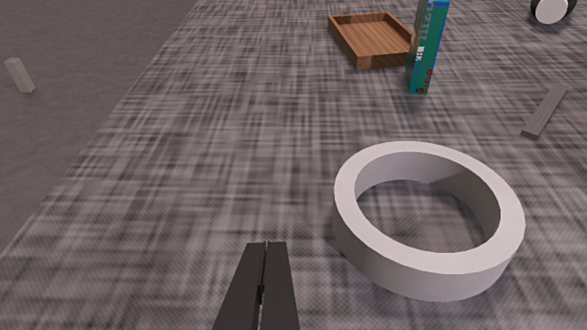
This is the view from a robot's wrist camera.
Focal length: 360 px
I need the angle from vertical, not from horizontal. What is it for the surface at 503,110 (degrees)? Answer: 90°
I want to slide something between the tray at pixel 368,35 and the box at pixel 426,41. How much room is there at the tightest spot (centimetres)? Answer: 1.0 cm
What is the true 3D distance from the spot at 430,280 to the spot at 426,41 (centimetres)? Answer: 20.6 cm
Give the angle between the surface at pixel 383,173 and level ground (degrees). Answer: 90°
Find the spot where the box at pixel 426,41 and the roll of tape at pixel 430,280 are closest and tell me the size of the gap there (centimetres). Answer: 10.6 cm
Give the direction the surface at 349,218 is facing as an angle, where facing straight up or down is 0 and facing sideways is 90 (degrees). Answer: 1°
